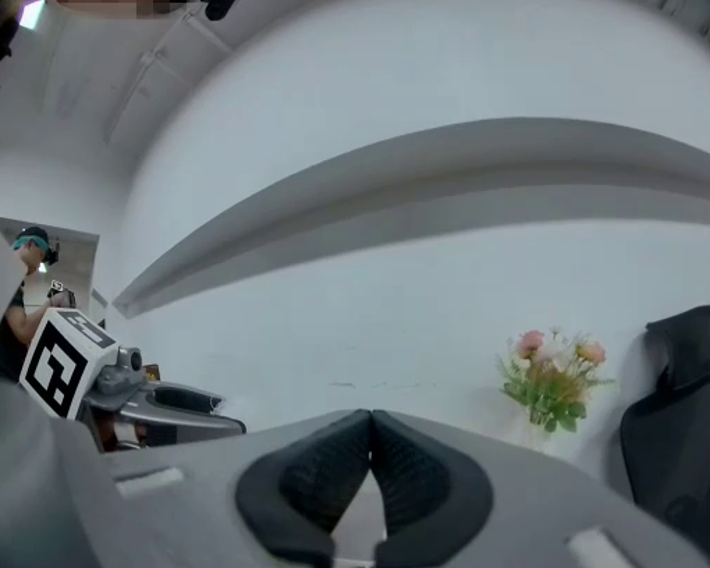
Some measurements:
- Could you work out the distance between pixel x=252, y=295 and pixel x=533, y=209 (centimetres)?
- That's roughly 85.7 cm.
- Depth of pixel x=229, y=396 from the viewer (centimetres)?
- Close to 69.3 cm.
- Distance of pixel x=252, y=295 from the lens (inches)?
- Its depth is about 27.1 in.
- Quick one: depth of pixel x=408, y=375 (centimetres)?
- The camera is 45.8 cm from pixel x=408, y=375.
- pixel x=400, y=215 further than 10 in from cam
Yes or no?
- yes
